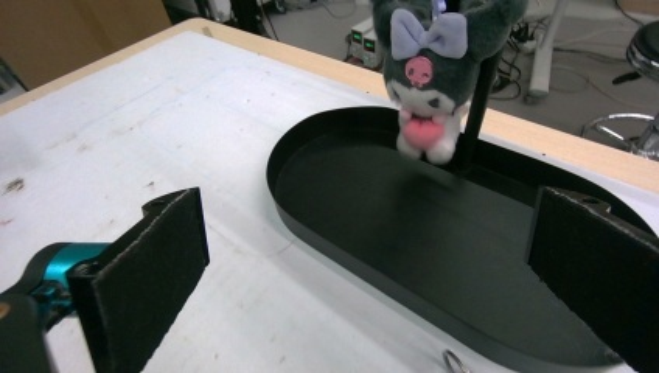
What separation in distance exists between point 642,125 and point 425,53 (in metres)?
1.429

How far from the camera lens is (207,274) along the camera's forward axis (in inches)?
10.38

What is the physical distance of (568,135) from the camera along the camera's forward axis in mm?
361

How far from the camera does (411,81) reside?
0.214 metres

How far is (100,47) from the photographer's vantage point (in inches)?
64.50

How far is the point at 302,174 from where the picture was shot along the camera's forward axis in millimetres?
324

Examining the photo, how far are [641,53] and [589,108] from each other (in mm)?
624

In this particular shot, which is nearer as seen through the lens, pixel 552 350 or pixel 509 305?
pixel 552 350

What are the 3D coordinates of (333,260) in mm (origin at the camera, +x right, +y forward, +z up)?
(3, 259, -57)

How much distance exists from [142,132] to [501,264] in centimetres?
40.0

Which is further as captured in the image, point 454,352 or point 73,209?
point 73,209

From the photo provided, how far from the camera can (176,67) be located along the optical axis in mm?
505

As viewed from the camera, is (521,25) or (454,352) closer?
(454,352)

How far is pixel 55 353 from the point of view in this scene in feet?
0.766

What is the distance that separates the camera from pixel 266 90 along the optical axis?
435 millimetres

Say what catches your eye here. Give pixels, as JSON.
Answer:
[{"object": "thin black post", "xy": [477, 94]}]

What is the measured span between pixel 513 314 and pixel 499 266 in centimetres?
3.5

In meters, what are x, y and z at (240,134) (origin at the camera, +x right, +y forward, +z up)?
(-0.100, 0.379, 0.058)
